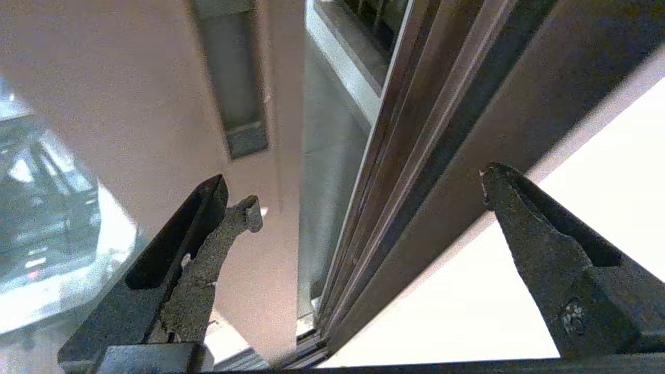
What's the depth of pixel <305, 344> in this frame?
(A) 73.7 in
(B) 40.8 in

B

